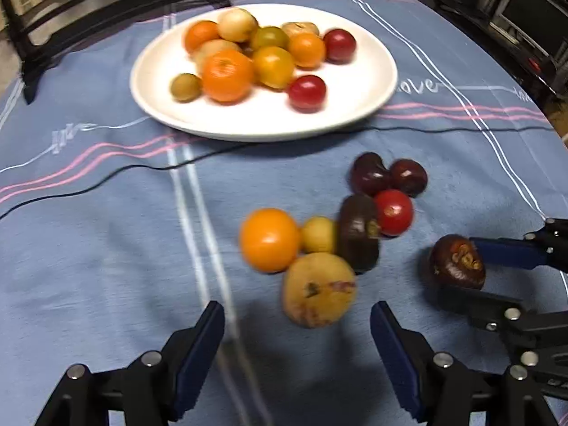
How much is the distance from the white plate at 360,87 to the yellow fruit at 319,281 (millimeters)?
Just about 196 millimeters.
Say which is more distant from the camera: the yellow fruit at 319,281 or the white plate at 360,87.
The white plate is further.
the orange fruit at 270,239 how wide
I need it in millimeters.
It measures about 34 millimeters.
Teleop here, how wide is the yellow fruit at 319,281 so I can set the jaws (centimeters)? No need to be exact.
Just about 4 centimeters.
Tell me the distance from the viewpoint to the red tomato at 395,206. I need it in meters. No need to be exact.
That's 0.17 meters.
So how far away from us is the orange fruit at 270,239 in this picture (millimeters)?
It's 148 millimeters away.
